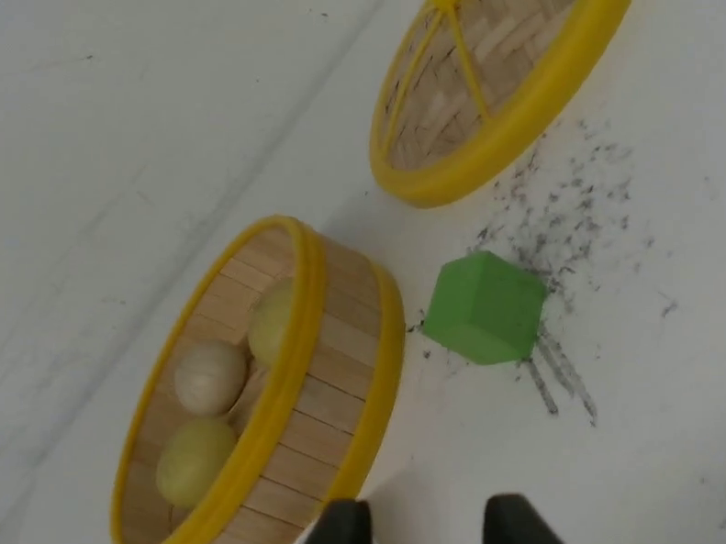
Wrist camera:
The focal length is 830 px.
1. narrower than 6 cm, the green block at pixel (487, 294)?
yes
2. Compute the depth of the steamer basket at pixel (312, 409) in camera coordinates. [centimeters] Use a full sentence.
Looking through the camera, the steamer basket at pixel (312, 409) is about 40.3 cm away.
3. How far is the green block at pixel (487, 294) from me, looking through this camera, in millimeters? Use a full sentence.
The depth of the green block at pixel (487, 294) is 340 mm.
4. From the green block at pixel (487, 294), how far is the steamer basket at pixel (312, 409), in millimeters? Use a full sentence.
The distance separating the green block at pixel (487, 294) and the steamer basket at pixel (312, 409) is roughly 112 mm.
